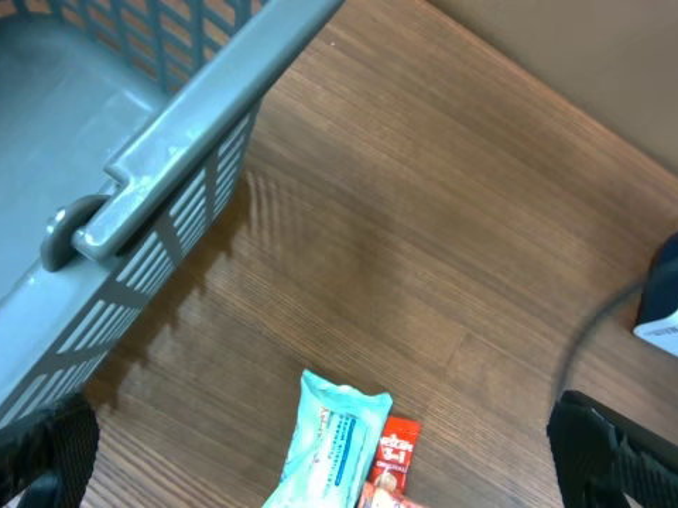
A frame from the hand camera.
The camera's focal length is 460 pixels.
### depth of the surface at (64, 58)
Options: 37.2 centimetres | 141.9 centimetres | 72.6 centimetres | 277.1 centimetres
37.2 centimetres

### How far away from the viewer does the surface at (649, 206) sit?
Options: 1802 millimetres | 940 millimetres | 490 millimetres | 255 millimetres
490 millimetres

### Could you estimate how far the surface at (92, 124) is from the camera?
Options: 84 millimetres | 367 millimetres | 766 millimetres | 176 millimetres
367 millimetres

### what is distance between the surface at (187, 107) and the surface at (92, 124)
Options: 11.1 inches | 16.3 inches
11.1 inches

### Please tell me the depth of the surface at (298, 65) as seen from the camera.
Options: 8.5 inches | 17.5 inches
17.5 inches

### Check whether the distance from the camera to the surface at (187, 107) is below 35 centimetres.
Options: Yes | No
Yes

